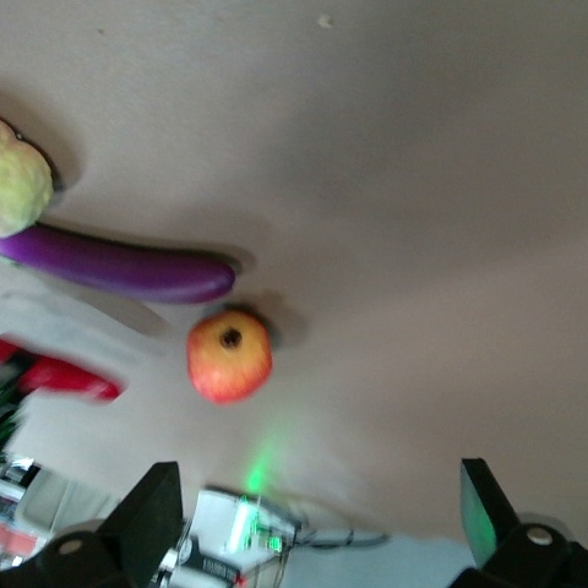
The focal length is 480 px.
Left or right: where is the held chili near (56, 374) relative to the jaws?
left

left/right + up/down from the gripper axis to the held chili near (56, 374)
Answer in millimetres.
298 mm to the left and 61 mm down

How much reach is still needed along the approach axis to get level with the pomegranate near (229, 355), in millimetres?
about 214 mm

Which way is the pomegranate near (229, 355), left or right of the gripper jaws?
left

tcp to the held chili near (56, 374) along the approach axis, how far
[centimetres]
about 33.1 cm

